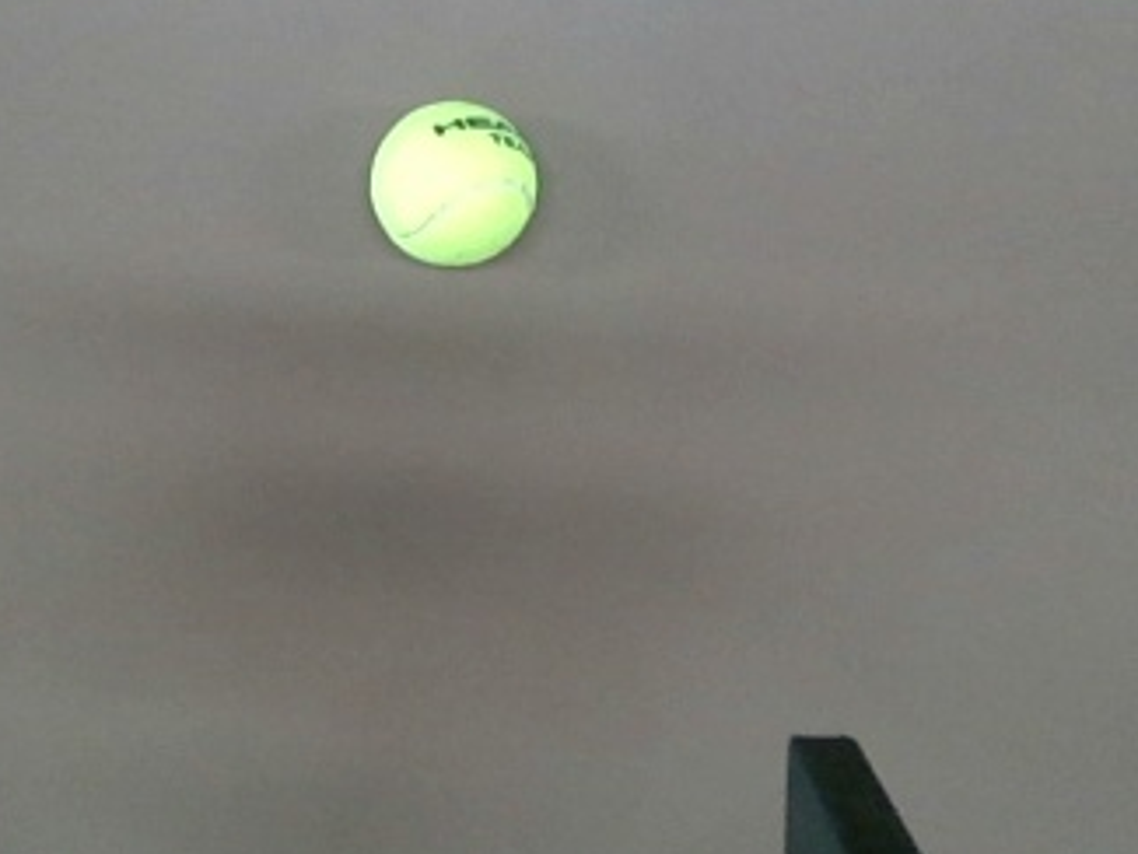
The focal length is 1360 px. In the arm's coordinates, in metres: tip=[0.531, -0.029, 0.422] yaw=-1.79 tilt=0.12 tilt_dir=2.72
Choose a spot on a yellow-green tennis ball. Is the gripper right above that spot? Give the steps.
Yellow-green tennis ball: at (453, 162)
Spot straight below the gripper: (472, 216)
Offset right in the image ≈ -0.007 m
Offset up in the image ≈ 0.021 m
Image right, in the arm's axes = (cos(yaw), sin(yaw)) = (cos(-1.79), sin(-1.79)) = (-0.217, -0.976)
Image up, in the arm's axes = (-sin(yaw), cos(yaw)) = (0.976, -0.217)
Move = offset right × image right + offset up × image up = -0.007 × (-0.217, -0.976) + 0.021 × (0.976, -0.217) = (0.022, 0.002) m
Target = tip + move = (0.531, -0.029) + (0.022, 0.002) = (0.553, -0.027) m
Length of the move = √(0.022² + 0.002²) = 0.022 m
Lined up (within 0.02 m)? 0.022 ≥ 0.02, so no
